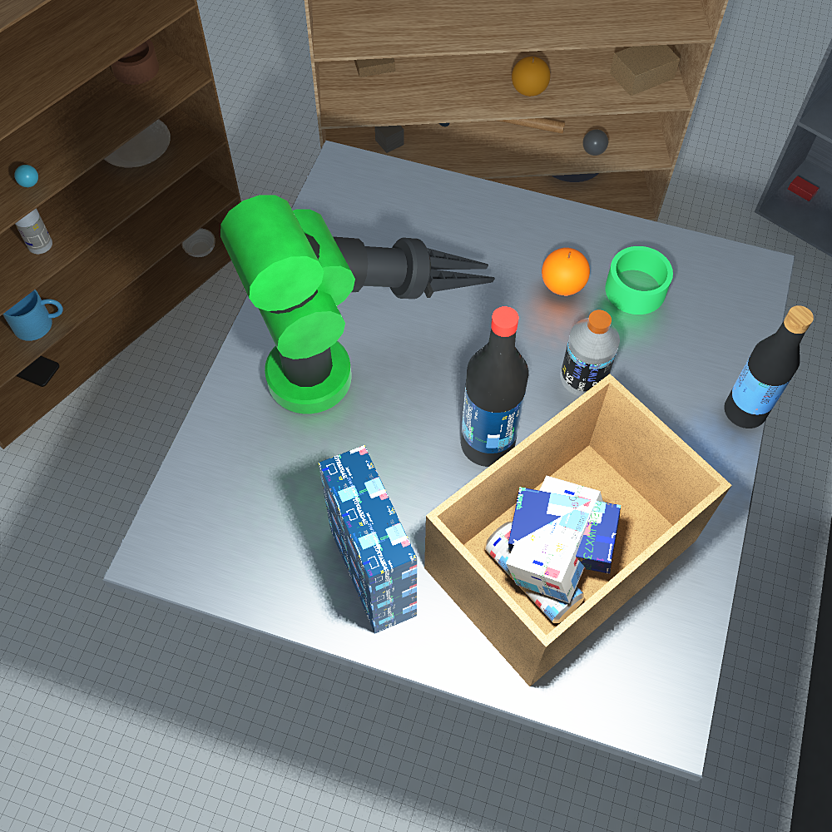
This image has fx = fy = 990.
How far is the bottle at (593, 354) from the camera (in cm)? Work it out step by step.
True size ≈ 6.5 cm
Edge pixels: (567, 346), (613, 360)
Size in pixels = √((613 - 567)² + (360 - 346)²) = 48 px
Distance = focal length · true size / size in pixels = 990 · 6.5 / 48 = 134.1 cm
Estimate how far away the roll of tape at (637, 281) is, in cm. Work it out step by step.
True size ≈ 10.5 cm
Edge pixels: (627, 312), (649, 247)
Size in pixels = √((649 - 627)² + (312 - 247)²) = 69 px
Distance = focal length · true size / size in pixels = 990 · 10.5 / 69 = 150.7 cm
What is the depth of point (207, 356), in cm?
238.8
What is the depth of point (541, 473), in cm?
131.5
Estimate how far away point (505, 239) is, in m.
1.560
